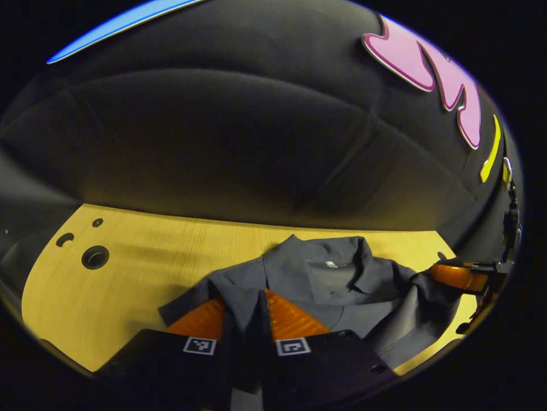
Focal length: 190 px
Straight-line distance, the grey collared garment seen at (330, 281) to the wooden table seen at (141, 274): 26.7 centimetres.
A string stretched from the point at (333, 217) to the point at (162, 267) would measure 27.5 centimetres.
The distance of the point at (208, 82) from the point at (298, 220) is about 25.2 centimetres.
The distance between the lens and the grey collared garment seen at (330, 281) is 24.4 centimetres.
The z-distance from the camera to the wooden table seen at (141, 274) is 17.7 centimetres.
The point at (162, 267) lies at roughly 20.0 centimetres from the camera.
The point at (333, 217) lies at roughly 29.5 centimetres from the camera.
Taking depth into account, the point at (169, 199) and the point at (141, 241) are 9.1 centimetres apart.
